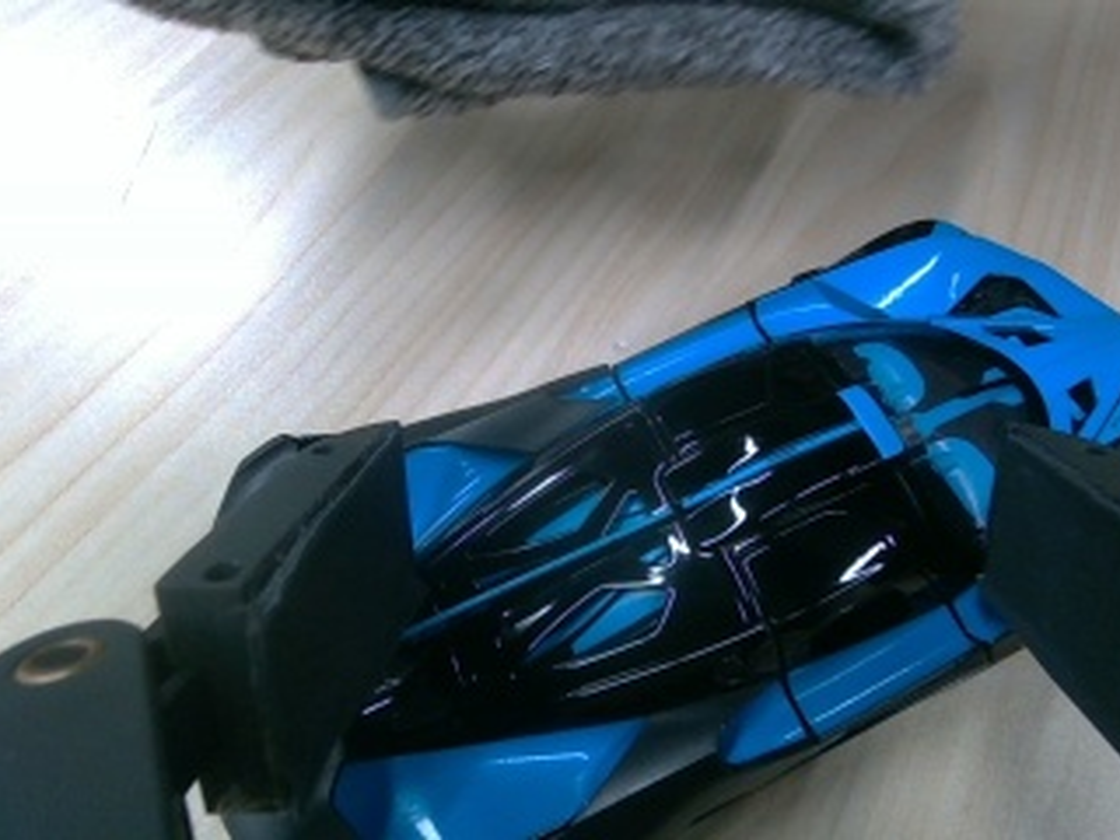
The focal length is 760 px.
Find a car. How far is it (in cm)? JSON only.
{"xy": [698, 516], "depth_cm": 10.5}
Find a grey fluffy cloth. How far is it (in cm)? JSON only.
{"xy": [449, 57], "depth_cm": 13.3}
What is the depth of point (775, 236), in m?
0.168
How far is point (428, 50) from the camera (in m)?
0.132
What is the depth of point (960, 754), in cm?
11.6
